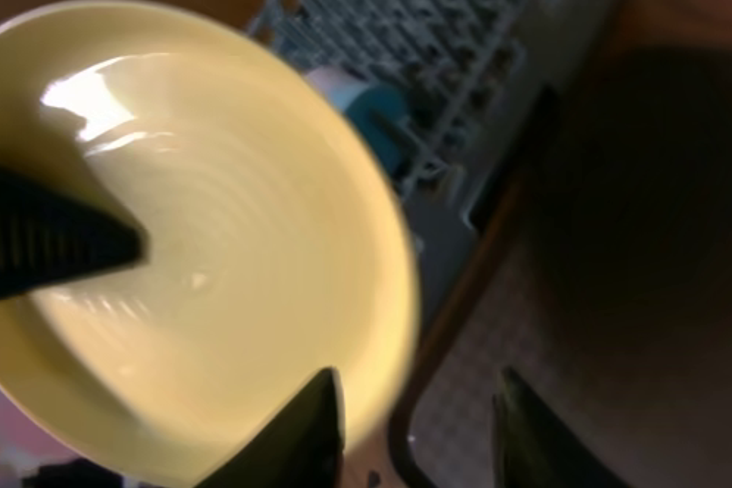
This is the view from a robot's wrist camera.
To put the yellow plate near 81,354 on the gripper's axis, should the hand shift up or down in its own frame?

down

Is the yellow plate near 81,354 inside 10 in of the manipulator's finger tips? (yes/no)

yes

